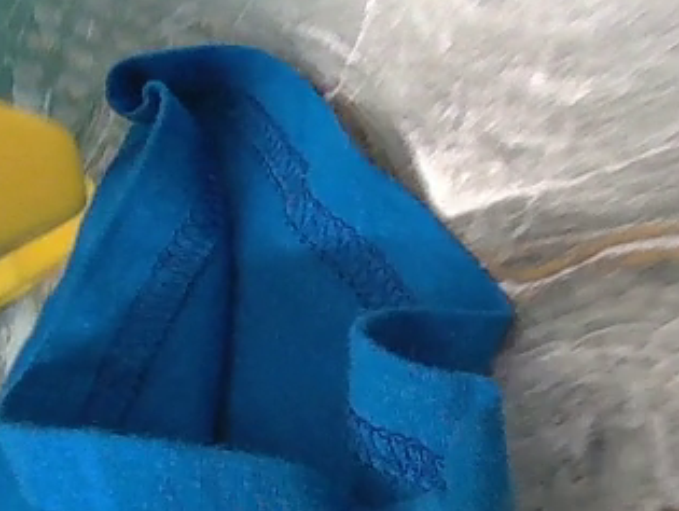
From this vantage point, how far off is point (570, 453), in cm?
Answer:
approximately 10.6 centimetres
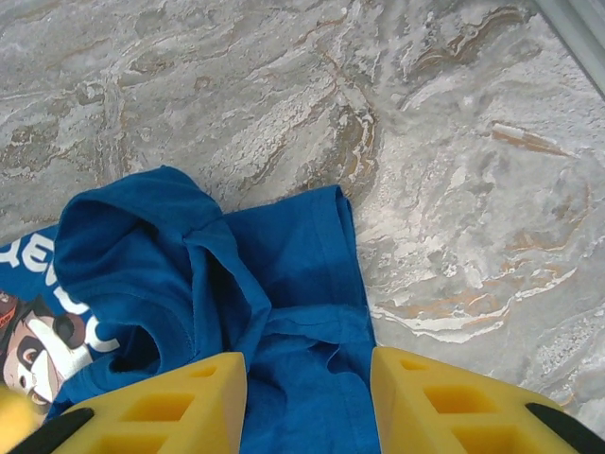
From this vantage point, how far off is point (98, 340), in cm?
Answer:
approximately 25.0 centimetres
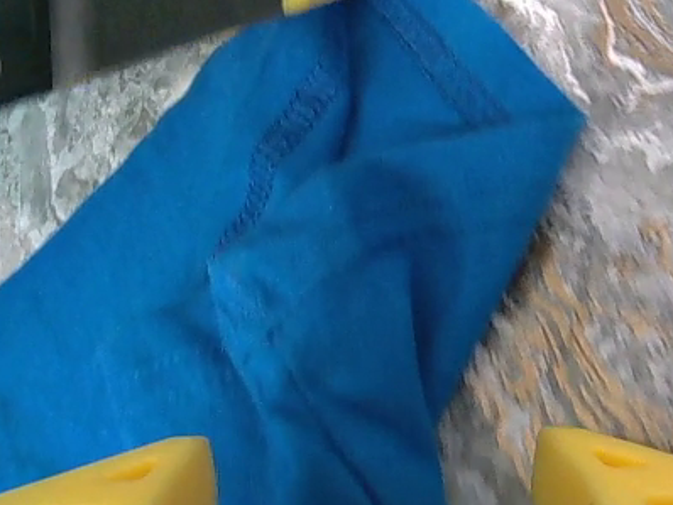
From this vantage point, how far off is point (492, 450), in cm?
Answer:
approximately 11.6 centimetres
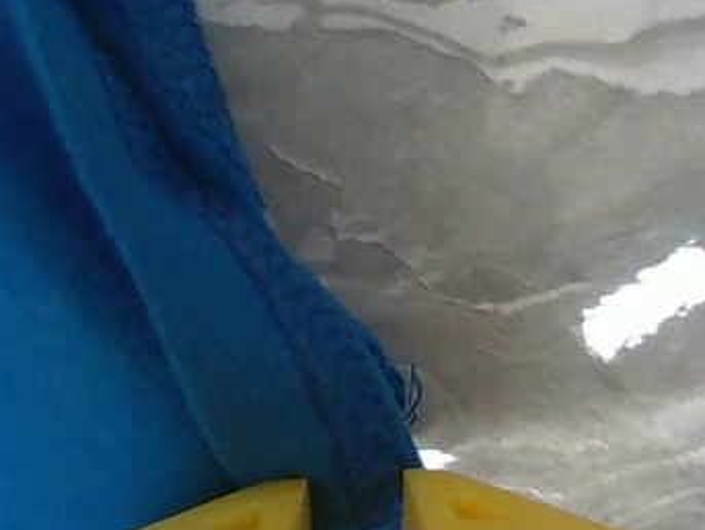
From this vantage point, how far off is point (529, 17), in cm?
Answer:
approximately 9.1 centimetres
